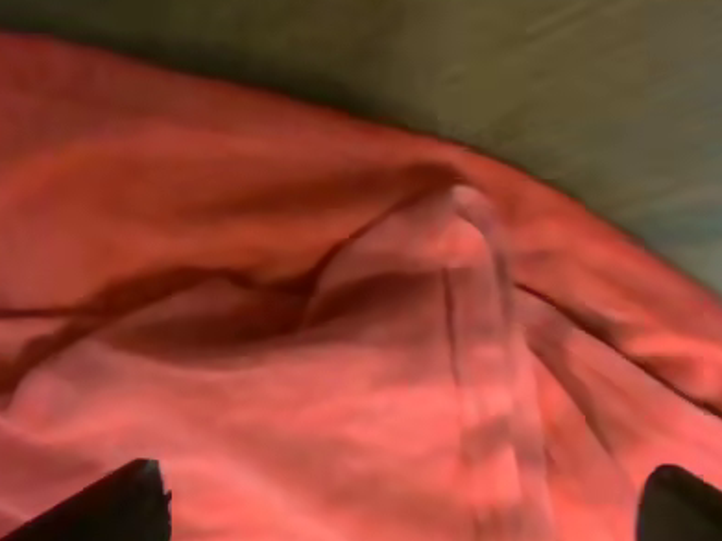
Give the pixel coordinates of an orange cloth. If it isn't there, say absent.
(279, 368)
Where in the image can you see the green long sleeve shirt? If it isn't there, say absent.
absent
